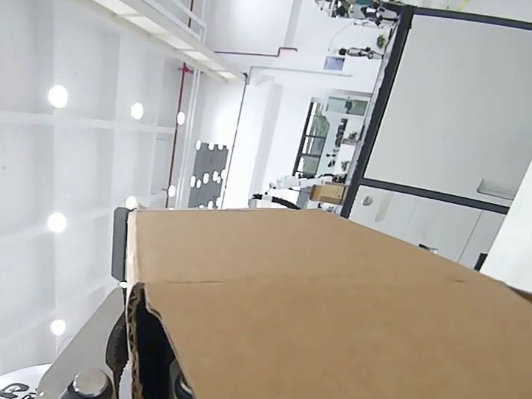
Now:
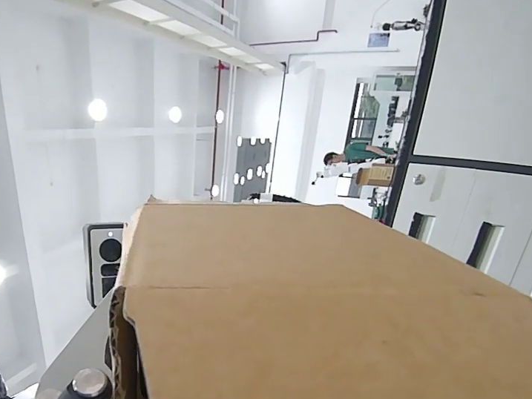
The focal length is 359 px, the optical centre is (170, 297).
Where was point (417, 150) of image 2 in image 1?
[367, 174]
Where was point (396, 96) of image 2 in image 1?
[345, 118]
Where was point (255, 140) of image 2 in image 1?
[213, 146]
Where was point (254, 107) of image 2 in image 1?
[214, 113]
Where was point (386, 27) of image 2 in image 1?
[342, 52]
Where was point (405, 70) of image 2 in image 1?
[355, 95]
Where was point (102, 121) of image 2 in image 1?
[61, 108]
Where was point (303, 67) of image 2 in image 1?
[263, 80]
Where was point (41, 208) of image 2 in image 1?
out of view
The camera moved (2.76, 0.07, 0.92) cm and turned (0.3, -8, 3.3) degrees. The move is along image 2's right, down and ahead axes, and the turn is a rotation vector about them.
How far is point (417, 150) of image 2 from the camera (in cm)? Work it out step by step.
In image 1: (367, 174)
Lens distortion: too large to triangulate
Depth ~ 78.9 cm
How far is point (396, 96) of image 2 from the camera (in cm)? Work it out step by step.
In image 1: (345, 118)
Lens distortion: too large to triangulate
Depth ~ 552.8 cm
